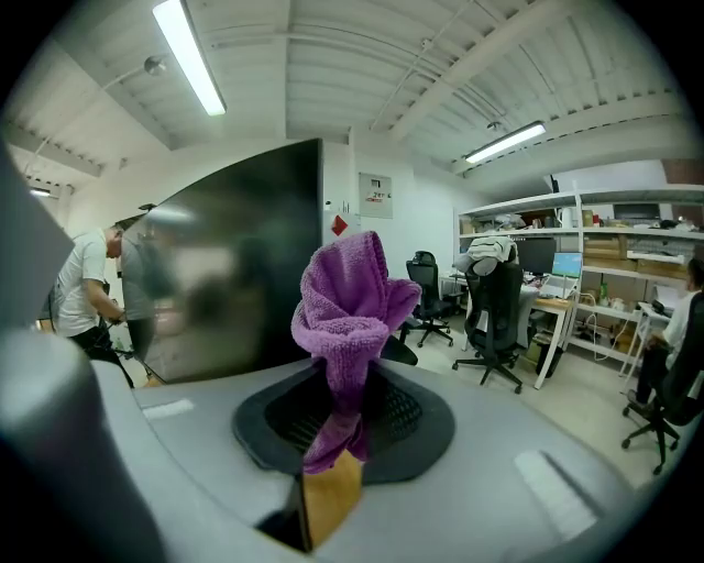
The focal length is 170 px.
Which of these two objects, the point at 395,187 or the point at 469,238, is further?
the point at 469,238

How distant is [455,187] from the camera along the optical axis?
2426 millimetres

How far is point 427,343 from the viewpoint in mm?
1718

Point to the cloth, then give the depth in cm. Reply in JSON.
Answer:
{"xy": [349, 297], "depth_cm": 10.0}

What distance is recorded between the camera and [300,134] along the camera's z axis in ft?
5.50

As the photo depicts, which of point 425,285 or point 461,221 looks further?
point 461,221

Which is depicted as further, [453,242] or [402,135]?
[453,242]

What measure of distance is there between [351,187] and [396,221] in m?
0.70

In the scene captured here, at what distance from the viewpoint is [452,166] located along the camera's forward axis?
2.35m

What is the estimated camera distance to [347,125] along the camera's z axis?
1.69 metres

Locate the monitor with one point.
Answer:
(242, 253)

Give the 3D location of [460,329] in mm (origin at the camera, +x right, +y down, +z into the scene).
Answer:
(1446, 699, 1944)

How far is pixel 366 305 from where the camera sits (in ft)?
0.32

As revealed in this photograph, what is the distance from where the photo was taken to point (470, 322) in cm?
116.0

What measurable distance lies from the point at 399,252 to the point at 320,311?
82.27 inches

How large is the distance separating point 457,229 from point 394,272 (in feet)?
4.80

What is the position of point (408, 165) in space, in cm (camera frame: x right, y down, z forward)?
(76.0, -152.6, 193.8)

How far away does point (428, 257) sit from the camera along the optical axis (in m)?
1.65

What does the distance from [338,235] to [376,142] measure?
147.3 centimetres
